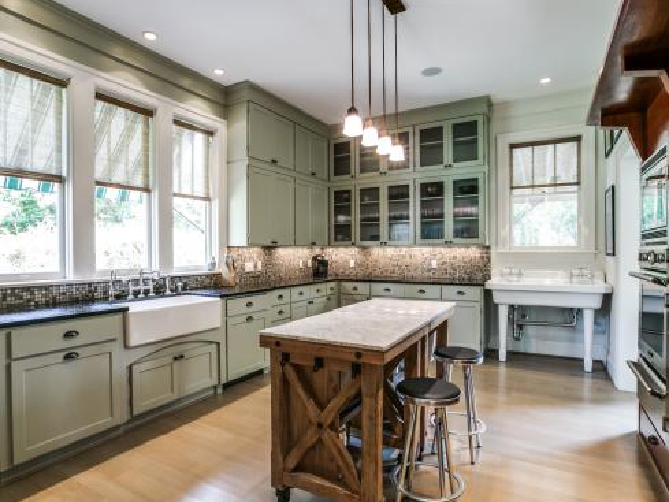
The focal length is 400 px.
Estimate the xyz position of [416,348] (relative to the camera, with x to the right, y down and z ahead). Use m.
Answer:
(0.54, 0.65, 2.71)

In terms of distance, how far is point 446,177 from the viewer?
532 centimetres

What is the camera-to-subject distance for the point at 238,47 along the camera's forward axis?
3.61 m

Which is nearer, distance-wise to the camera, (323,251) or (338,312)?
(338,312)

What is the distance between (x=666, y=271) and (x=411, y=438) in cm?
142

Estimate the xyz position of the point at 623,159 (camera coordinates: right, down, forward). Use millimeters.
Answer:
(2615, -830, 3849)

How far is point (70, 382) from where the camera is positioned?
2.47 meters

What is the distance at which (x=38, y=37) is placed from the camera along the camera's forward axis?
284cm

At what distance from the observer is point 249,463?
2492mm

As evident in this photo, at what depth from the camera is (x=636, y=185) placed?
3847 mm

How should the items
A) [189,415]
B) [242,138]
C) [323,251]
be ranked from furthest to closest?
[323,251]
[242,138]
[189,415]

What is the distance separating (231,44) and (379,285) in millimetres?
3320

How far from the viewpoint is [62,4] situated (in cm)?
291

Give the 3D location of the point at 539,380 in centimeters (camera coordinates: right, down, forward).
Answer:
(206, 132, 417)

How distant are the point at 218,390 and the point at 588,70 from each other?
16.0 ft

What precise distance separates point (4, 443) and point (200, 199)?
9.10 feet

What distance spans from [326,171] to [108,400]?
4.27 m

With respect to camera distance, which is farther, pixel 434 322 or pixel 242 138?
pixel 242 138

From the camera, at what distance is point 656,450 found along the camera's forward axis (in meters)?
2.43

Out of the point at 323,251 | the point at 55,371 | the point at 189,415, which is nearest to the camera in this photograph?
the point at 55,371

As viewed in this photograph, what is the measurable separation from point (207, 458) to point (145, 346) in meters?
0.98

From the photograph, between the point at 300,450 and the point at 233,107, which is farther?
the point at 233,107

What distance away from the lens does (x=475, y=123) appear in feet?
16.8
